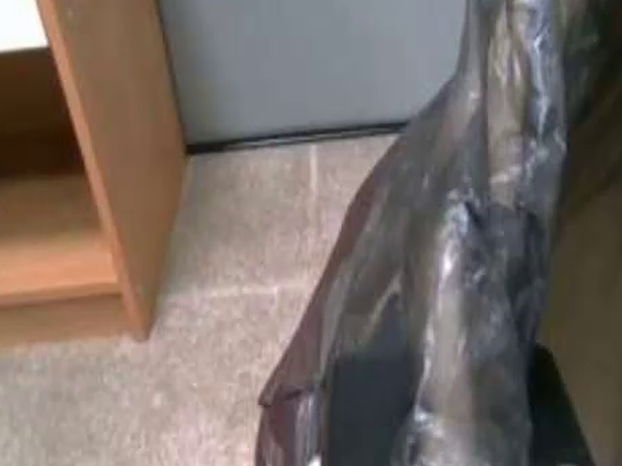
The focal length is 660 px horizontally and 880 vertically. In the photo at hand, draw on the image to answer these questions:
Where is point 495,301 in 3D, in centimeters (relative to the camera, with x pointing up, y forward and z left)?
(-0.9, 11.0, -3.1)

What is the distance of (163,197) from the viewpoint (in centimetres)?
91.6

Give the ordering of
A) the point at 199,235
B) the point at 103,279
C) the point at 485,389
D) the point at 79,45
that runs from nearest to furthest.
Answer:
the point at 485,389 → the point at 79,45 → the point at 103,279 → the point at 199,235

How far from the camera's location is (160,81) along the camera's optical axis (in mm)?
949

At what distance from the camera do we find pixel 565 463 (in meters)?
0.10

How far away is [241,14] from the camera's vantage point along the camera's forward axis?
990mm

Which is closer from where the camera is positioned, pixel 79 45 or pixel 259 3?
pixel 79 45

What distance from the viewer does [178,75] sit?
103.2 centimetres

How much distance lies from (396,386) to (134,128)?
0.75 metres

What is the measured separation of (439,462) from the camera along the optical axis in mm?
97

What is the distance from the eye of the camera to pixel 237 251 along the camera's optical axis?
0.91 meters

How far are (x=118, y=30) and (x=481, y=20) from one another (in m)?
0.72

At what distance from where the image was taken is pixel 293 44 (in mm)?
1008

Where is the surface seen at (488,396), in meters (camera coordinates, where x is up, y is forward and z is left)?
(-0.019, 0.101, -0.028)

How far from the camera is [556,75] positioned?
12.1cm

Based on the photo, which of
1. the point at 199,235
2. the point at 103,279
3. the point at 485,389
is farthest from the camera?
the point at 199,235

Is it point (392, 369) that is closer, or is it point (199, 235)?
point (392, 369)

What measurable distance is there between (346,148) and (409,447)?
3.149 ft

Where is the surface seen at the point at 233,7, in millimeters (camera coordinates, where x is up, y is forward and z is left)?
(236, 986, 105)

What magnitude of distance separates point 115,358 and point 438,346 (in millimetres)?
741

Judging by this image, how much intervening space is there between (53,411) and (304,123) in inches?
19.50

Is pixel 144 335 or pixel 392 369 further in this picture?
pixel 144 335

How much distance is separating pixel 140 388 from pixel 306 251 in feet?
0.83
